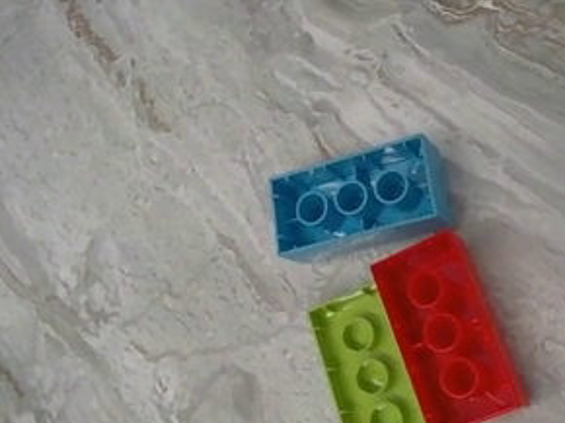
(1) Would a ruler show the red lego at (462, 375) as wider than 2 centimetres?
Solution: Yes
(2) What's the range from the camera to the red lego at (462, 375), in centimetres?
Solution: 25.4 centimetres
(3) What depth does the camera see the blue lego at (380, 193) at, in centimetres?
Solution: 27.7 centimetres
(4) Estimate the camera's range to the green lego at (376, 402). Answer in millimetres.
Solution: 268 millimetres
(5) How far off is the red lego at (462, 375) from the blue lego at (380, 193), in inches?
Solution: 2.8 inches
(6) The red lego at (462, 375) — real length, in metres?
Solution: 0.063 metres
